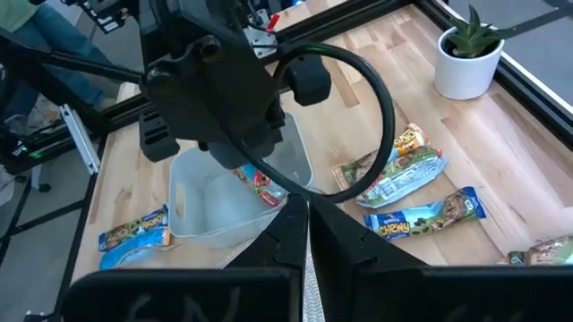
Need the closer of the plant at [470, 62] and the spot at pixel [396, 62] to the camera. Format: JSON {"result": "plant at [470, 62]"}
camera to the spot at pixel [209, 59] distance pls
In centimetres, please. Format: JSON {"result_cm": 13.9}
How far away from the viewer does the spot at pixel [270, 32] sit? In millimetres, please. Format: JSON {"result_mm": 616}
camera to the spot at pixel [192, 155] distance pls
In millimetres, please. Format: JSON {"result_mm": 436}
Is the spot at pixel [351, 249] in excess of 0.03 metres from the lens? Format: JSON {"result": true}
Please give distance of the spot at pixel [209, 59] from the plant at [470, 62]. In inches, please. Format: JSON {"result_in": 14.1}
